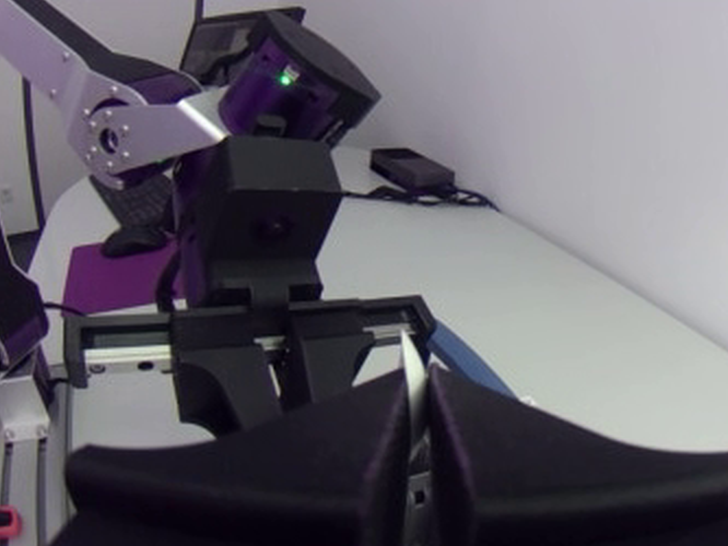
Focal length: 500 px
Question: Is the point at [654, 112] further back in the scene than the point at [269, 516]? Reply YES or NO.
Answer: YES

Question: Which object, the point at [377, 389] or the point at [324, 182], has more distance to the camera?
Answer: The point at [324, 182]

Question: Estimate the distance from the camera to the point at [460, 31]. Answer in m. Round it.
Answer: ~1.12 meters

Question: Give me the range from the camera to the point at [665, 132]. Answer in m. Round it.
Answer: ~0.69 meters

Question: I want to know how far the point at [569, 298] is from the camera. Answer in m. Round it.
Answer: ~0.77 meters

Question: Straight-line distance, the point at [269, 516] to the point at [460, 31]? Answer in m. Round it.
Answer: ~1.27 meters

